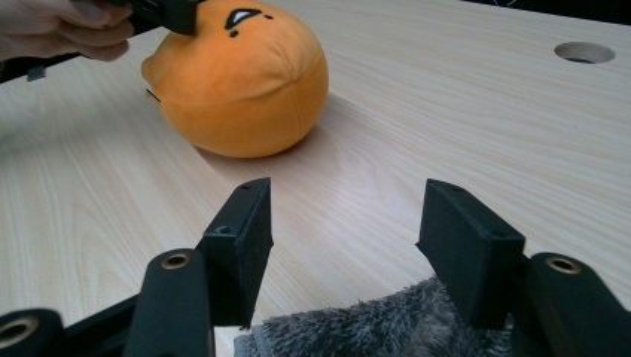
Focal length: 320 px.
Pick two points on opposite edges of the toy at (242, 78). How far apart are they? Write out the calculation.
Real size ≈ 11.5 cm
Edges: (184, 137), (299, 22)
Size in the image = √((299 - 184)² + (137 - 22)²) = 163 px
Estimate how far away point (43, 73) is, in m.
0.470
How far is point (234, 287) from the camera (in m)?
0.073
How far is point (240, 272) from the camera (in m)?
0.072
